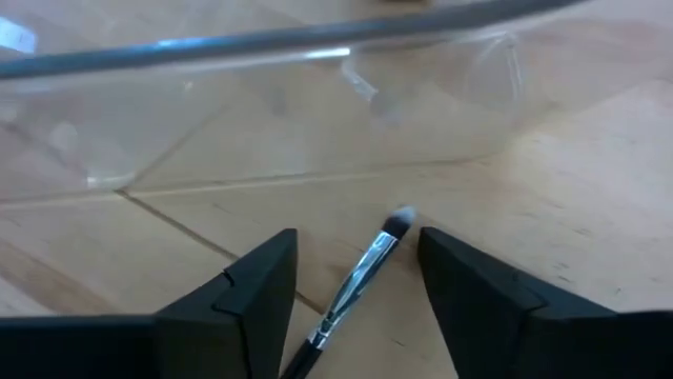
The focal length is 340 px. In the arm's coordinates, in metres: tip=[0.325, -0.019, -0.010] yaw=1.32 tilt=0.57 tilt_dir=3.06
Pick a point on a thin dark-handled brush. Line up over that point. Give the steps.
Thin dark-handled brush: at (363, 276)
Going straight down, the gripper lands at: (367, 245)
Error right in the picture ≈ -0.002 m
Error up in the picture ≈ -0.010 m
Picture right, in the arm's axes = (cos(yaw), sin(yaw)) = (cos(1.32), sin(1.32)) = (0.248, 0.969)
Picture up, in the arm's axes = (-sin(yaw), cos(yaw)) = (-0.969, 0.248)
Move = error right · picture right + error up · picture up = -0.002 · (0.248, 0.969) + (-0.010) · (-0.969, 0.248) = (0.009, -0.004) m
Goal = tip + move = (0.325, -0.019) + (0.009, -0.004) = (0.334, -0.023) m
Distance to move = √(0.009² + (-0.004)²) = 0.010 m
Lined up already (within 0.02 m)? 0.010 < 0.02, so yes
